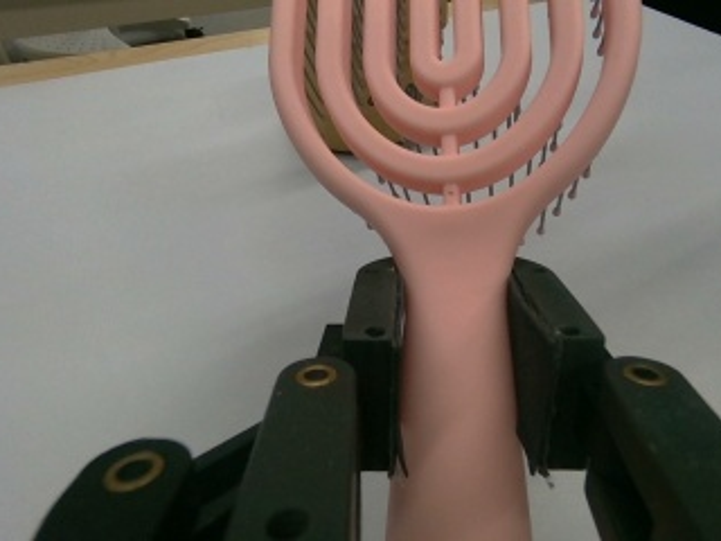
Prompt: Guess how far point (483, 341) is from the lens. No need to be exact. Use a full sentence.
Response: The depth at point (483, 341) is 8 cm.

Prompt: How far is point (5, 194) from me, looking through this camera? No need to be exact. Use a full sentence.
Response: The range from the camera to point (5, 194) is 25 cm.

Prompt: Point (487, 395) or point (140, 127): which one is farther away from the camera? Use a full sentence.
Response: In this photo, of point (487, 395) and point (140, 127), the more distant one is point (140, 127).

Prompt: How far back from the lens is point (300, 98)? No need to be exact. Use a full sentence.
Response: In camera coordinates, point (300, 98) has a depth of 9 cm.

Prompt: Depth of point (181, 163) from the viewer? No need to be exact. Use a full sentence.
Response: From where the picture was taken, point (181, 163) is about 27 cm away.

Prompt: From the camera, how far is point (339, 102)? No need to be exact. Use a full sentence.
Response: Along the camera's viewing axis, point (339, 102) is 9 cm out.

